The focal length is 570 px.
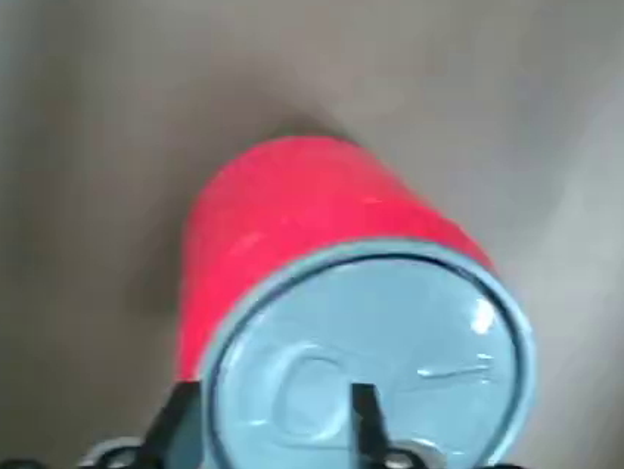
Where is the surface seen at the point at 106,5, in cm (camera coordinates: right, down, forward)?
(-13.7, -15.3, 37.6)

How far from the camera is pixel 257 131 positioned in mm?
422

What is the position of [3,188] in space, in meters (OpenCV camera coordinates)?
(-0.219, -0.033, 0.403)

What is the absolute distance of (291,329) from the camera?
250 millimetres

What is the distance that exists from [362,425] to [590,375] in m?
0.50

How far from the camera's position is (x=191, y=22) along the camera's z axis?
0.39 m

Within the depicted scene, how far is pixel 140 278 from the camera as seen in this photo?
44.3 cm

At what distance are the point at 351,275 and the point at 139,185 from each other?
0.23 metres

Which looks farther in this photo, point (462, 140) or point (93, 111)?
point (462, 140)

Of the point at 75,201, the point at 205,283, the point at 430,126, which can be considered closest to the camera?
the point at 205,283

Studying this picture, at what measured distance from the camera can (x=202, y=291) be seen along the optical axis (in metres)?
0.28

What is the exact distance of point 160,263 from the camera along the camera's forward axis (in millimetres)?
442

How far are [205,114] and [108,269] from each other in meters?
0.14

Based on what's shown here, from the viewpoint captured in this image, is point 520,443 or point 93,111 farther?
point 520,443

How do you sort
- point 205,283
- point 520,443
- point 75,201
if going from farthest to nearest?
point 520,443 > point 75,201 > point 205,283

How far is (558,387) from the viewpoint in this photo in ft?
1.81

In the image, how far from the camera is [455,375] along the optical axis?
0.27 m

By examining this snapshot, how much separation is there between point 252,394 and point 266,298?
0.149 ft

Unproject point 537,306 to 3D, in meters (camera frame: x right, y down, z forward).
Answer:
(0.203, 0.064, 0.516)

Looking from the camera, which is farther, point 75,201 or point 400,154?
point 400,154

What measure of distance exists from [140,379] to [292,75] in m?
0.27

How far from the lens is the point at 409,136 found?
44.4 centimetres

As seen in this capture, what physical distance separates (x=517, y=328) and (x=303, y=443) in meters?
0.11
